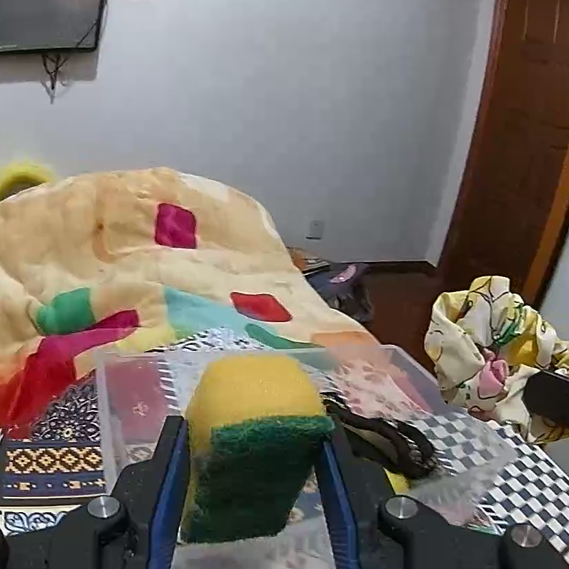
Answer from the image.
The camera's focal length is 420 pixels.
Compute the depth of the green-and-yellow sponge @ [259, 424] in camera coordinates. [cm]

It's roughly 9.8 centimeters from the lens.

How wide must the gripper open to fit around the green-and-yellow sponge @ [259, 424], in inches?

Something like 1.3 inches.

